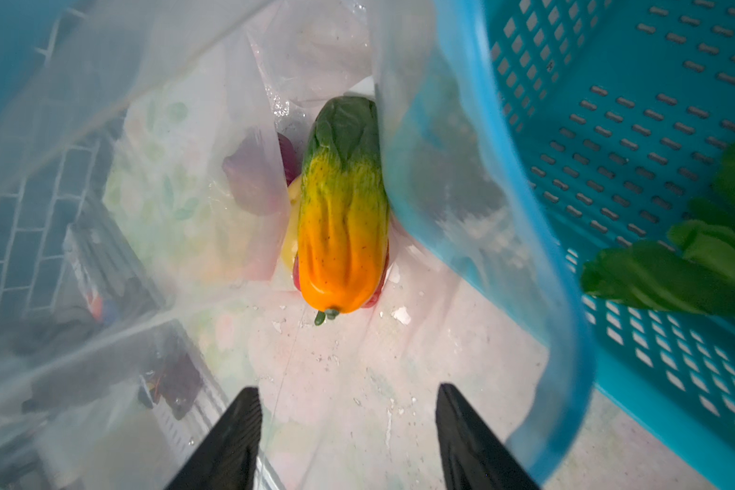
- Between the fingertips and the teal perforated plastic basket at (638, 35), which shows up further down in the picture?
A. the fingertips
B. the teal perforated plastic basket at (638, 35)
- A.
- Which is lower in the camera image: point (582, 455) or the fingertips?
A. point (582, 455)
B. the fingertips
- A.
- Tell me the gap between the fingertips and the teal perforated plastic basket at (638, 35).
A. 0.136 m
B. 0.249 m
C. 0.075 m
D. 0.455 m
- B.
